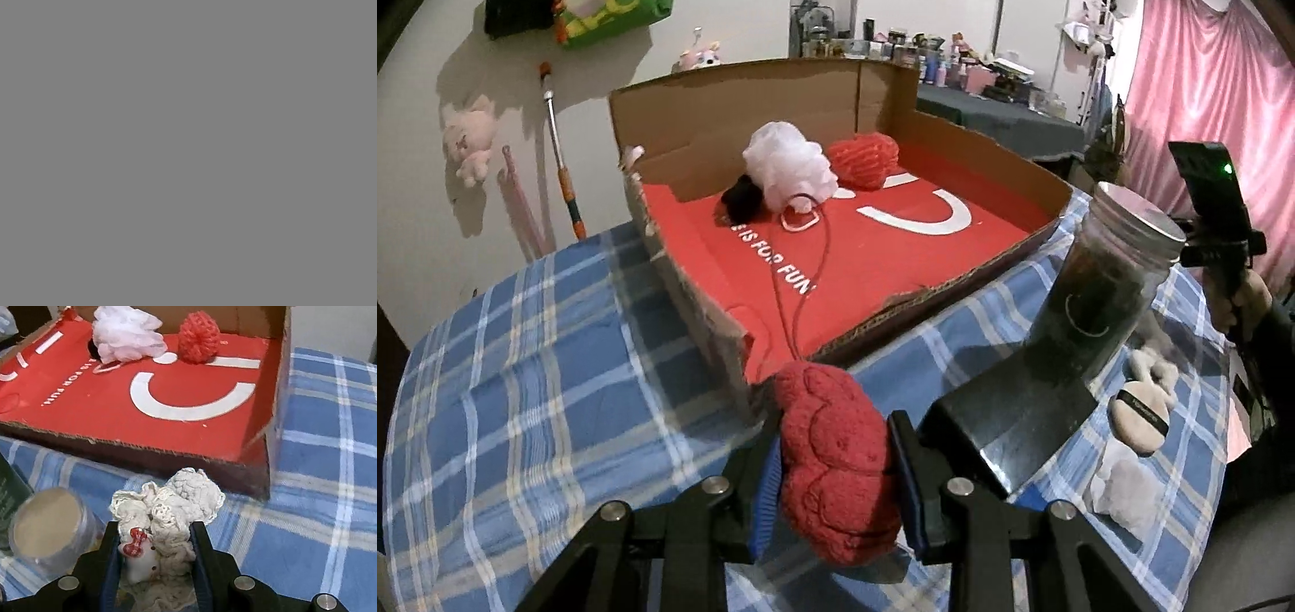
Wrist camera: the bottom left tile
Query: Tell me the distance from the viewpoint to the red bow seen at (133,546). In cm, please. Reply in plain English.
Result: Relative to the camera, the red bow seen at (133,546) sits at a depth of 9.9 centimeters.
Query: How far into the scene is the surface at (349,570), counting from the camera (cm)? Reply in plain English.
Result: The distance from the camera to the surface at (349,570) is 14.3 centimeters.
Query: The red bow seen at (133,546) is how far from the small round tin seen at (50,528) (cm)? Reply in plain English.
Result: Taking depth into account, the small round tin seen at (50,528) and the red bow seen at (133,546) are 3.7 centimeters apart.
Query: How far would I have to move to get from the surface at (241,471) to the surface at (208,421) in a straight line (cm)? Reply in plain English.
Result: The Euclidean distance from the surface at (241,471) to the surface at (208,421) measures 9.5 centimeters.
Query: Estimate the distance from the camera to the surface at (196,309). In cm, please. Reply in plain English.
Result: The distance from the camera to the surface at (196,309) comes out to 35.1 centimeters.
